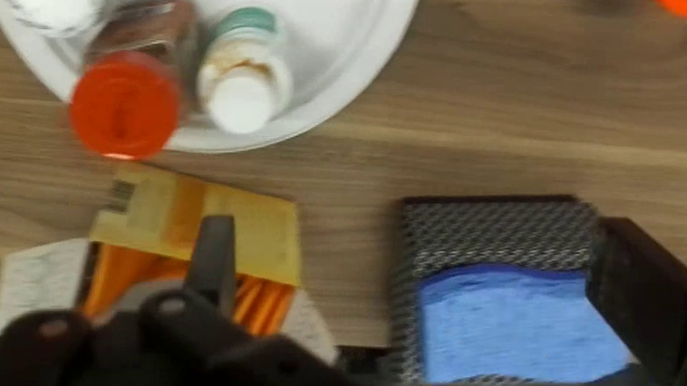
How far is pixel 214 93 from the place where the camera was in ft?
0.899

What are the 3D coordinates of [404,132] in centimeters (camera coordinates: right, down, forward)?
(3.6, -3.6, 40.0)

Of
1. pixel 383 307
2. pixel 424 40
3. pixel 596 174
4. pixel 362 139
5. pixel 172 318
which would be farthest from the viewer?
pixel 383 307

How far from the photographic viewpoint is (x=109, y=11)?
0.908 feet

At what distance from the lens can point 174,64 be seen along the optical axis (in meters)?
0.276

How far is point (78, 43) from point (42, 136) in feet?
0.229

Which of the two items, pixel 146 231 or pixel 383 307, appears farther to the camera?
pixel 383 307

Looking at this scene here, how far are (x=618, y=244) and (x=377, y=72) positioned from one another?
243 millimetres

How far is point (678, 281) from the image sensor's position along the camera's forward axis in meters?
0.133

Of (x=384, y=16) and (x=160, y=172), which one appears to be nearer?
(x=384, y=16)

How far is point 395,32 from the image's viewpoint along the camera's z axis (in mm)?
348

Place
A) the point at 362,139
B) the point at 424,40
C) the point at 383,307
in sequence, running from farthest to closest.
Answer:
the point at 383,307
the point at 362,139
the point at 424,40

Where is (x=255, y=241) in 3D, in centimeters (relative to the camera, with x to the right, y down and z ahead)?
(-4.9, 2.6, 36.4)

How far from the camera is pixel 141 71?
253 mm

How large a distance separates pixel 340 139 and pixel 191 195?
3.70 inches

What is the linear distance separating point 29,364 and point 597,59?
361 millimetres

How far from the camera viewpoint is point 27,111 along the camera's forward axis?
369 mm

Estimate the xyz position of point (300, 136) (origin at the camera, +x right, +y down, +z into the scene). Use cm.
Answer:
(-2.6, -3.4, 39.5)

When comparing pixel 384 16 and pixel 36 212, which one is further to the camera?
pixel 36 212

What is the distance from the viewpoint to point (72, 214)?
0.408 m

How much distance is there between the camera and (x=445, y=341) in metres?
0.374

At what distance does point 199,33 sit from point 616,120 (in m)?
0.250

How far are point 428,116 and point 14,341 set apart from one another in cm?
31.8
